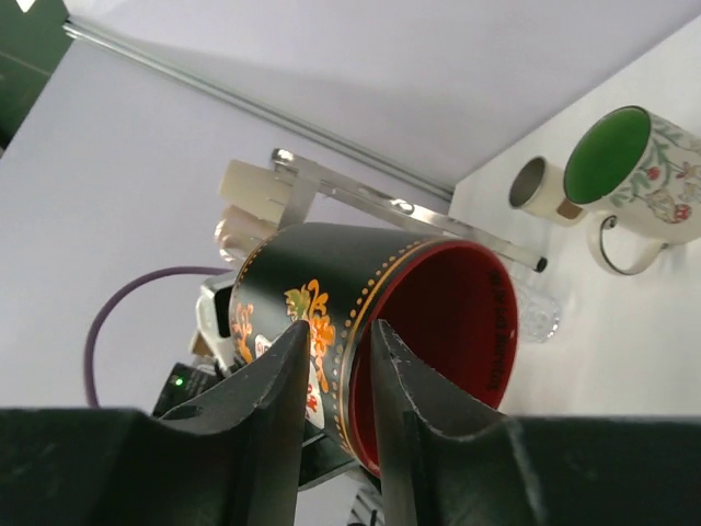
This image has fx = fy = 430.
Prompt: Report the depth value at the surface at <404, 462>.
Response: 66mm

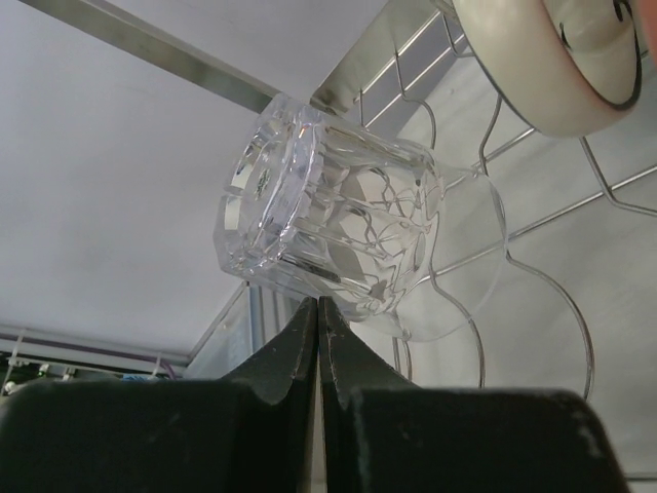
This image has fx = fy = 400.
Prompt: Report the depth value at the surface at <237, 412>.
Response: 33mm

